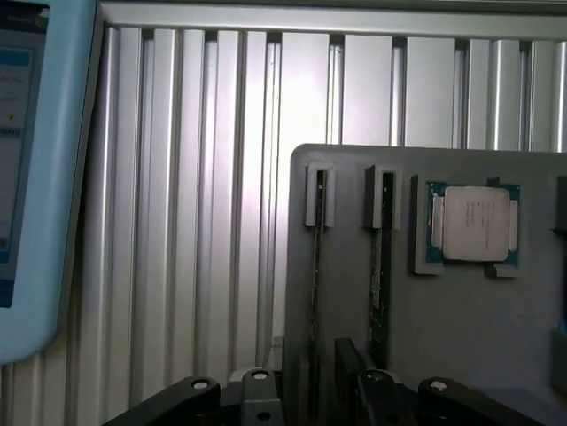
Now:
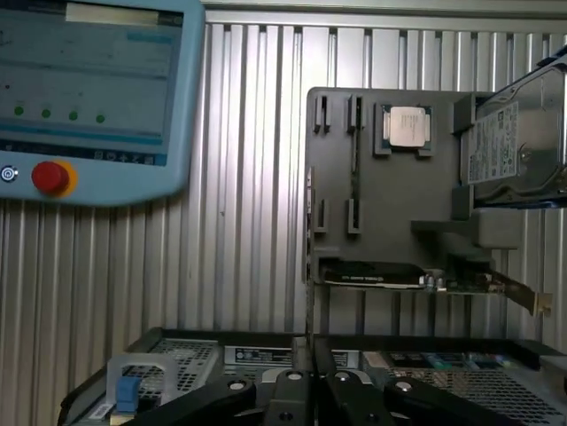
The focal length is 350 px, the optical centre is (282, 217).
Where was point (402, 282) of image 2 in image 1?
out of view
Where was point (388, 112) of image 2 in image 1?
[440, 196]
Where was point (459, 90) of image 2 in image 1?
[561, 147]
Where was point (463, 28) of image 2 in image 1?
out of view
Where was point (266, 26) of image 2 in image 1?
[217, 31]
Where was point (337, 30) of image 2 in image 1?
[343, 39]
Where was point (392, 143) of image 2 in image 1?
[446, 254]
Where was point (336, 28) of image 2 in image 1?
[342, 36]
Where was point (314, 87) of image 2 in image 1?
[303, 144]
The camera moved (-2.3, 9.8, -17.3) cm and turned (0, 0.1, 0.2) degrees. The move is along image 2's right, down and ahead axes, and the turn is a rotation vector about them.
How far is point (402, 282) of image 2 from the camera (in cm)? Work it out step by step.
Same point in image 1: out of view, so can't triangulate
Depth ~ 30.6 cm
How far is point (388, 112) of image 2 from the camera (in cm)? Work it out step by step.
Same point in image 1: (440, 196)
Lens distortion: small
With the camera's turn undone = (440, 196) rotated by (0, -0.1, -0.2) degrees = (439, 195)
Shift in y = 195 - 112 = 83 px
Pixels from centre = 195 - 217 = -22 px
Depth = (focal length * move down - pixels from centre * move ahead) / shift = (350 * 9.8 - (-22) * (-17.3)) / 83 = (3430 - 380.6) / 83 = 3049.4 / 83 = 36.7 cm
